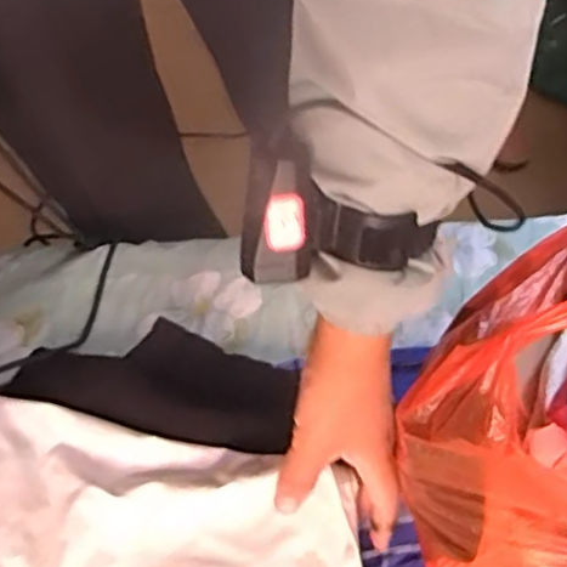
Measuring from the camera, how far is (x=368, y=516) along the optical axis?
0.501 meters

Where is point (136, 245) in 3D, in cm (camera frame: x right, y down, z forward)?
(-12.5, -3.5, 68.1)

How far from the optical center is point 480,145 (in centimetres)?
34.2

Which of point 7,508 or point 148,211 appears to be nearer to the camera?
point 7,508

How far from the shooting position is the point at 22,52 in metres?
0.593

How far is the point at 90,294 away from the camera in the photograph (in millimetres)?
650

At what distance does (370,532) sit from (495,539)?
111mm

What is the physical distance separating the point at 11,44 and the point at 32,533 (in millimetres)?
349

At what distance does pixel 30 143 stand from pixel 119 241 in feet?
0.385

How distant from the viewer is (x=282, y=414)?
534 mm

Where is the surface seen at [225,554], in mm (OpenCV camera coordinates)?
(-34, 169, 494)

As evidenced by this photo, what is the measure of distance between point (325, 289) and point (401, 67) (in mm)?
124

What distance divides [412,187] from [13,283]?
417 mm

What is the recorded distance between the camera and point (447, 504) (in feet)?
1.377

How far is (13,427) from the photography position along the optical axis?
21.31 inches

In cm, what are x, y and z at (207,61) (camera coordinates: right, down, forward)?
(-6.9, -21.1, 71.0)

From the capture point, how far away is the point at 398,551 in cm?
53.6

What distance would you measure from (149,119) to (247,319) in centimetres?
21.6

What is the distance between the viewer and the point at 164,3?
65.0cm
